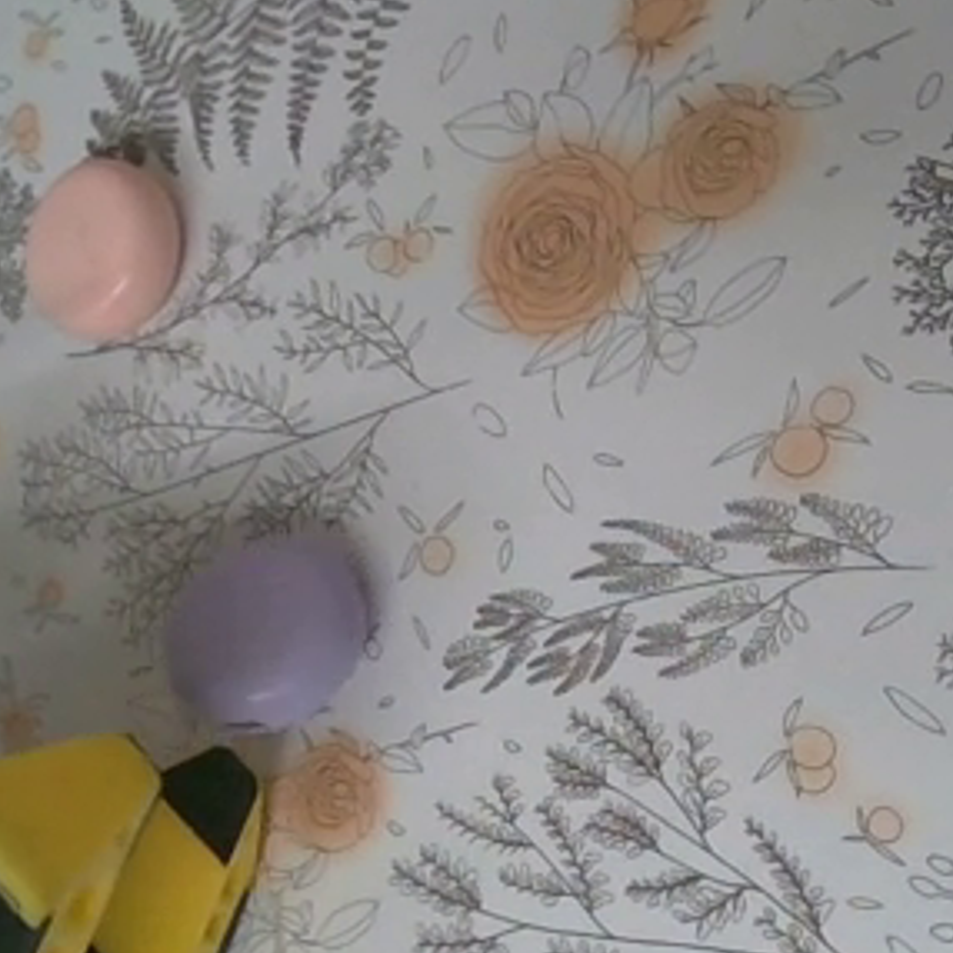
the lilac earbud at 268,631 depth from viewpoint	30 cm
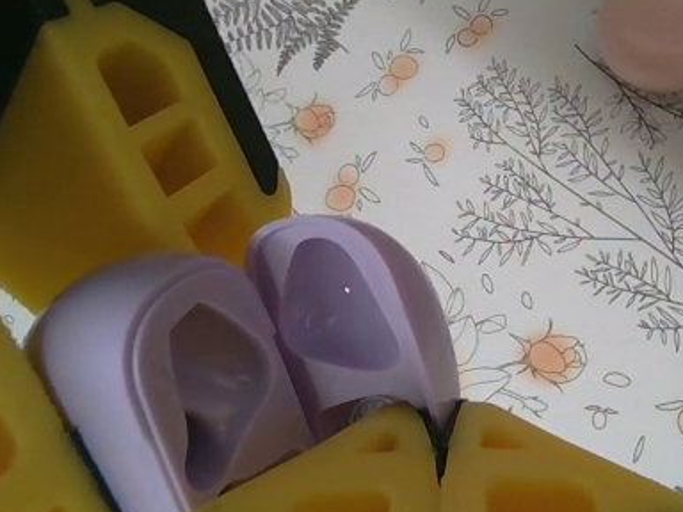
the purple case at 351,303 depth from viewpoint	8 cm
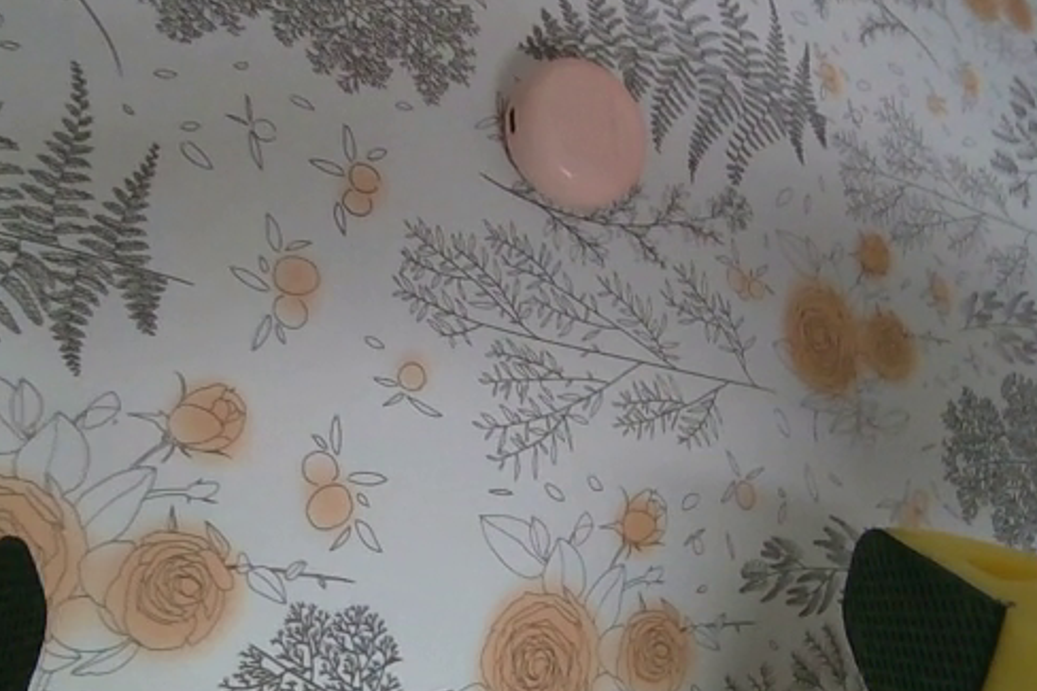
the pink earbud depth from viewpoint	26 cm
